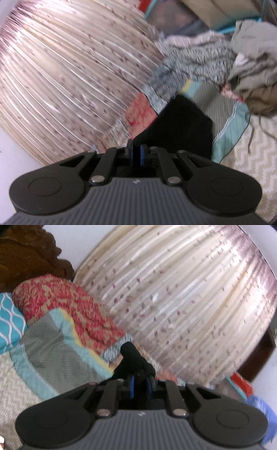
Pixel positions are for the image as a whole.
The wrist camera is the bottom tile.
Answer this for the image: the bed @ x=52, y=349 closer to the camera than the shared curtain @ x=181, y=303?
yes

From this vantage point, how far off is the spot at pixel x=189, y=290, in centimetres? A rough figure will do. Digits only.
113

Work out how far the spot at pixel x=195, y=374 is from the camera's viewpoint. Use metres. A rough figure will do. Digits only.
1.39

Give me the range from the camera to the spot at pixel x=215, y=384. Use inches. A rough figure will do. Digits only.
54

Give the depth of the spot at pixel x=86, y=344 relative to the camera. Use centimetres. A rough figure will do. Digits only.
71

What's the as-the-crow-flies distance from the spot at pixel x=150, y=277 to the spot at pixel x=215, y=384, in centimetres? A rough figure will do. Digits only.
145

